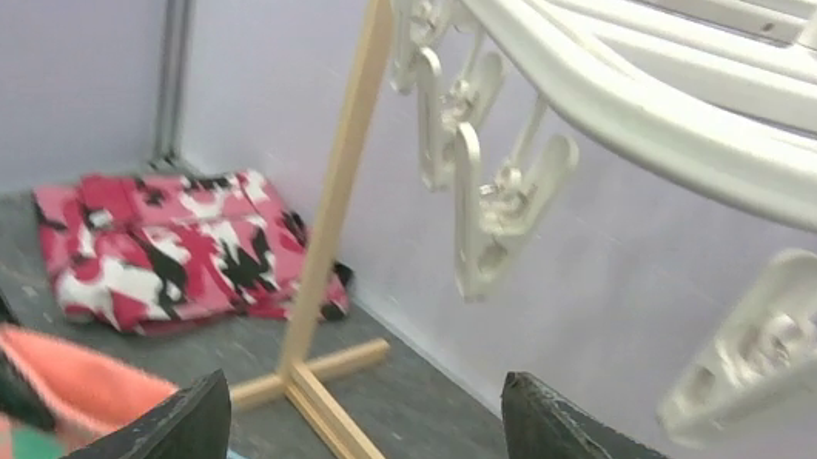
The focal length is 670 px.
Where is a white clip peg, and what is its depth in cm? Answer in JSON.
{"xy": [763, 370], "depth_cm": 14.3}
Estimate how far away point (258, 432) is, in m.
0.64
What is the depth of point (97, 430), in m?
0.24
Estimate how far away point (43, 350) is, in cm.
24.3
